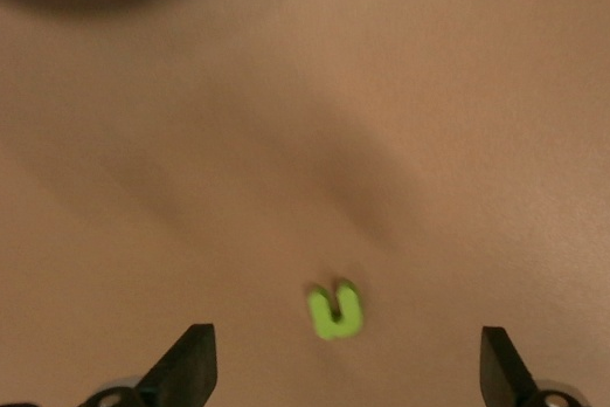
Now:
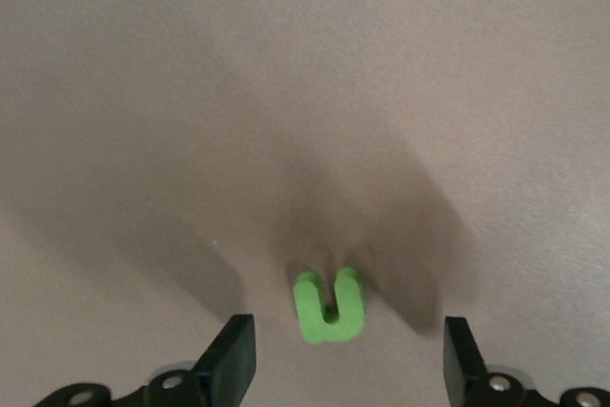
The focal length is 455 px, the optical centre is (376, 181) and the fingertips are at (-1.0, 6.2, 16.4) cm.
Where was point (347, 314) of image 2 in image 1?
[349, 315]
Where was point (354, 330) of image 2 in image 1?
[356, 327]
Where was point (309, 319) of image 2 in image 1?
[320, 321]
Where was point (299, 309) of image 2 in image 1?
[312, 313]
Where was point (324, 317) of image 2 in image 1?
[332, 318]
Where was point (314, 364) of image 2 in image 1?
[327, 354]
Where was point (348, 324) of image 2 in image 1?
[352, 323]
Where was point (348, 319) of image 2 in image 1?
[351, 319]
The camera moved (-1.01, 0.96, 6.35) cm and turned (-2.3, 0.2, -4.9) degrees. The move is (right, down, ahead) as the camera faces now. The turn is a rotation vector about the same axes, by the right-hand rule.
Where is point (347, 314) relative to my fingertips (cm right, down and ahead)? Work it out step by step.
Same point in image 1: (349, 315)
Lens distortion: small, but there's too little parallax to triangulate reliably
Estimated depth ~ 15.4 cm
Right of the camera = (x - centre x) * depth / focal length = (347 - 376) * 15.4 / 455 = -1.0 cm
Down from the camera = (y - centre y) * depth / focal length = (314 - 181) * 15.4 / 455 = 4.5 cm
Offset = (right, down, depth) - fingertips = (-1.0, 4.5, 15.4) - (-1.0, 6.2, 16.4) = (0.0, -1.7, -1.0) cm
Is that point where the fingertips would close? no
